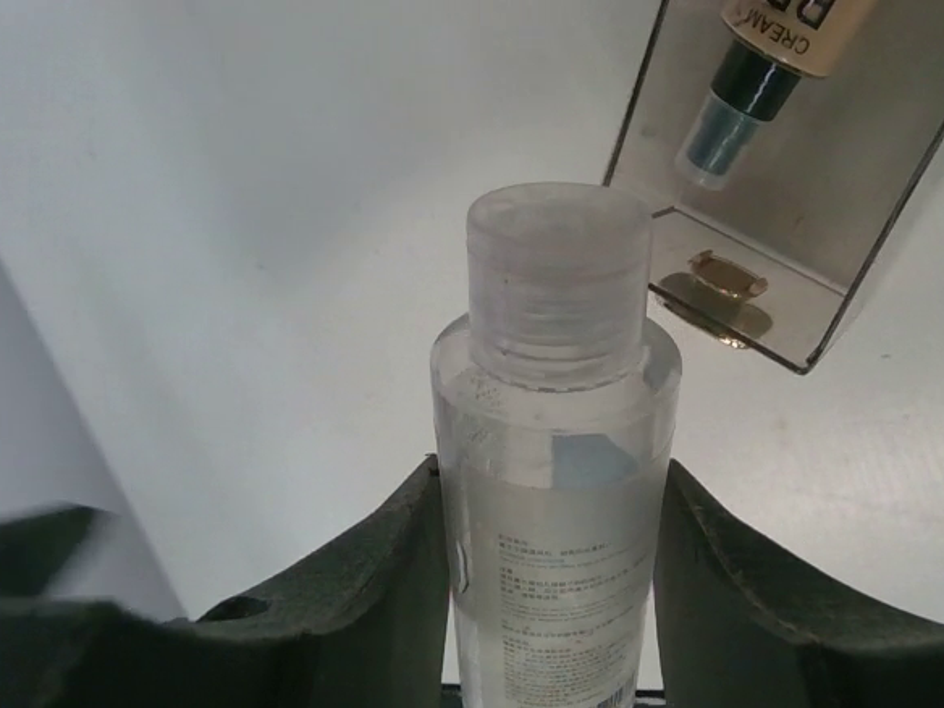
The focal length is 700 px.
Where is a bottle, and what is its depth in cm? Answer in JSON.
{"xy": [555, 364], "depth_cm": 10.1}
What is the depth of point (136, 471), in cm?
65.8
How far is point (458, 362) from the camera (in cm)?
10.9
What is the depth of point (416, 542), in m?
0.099
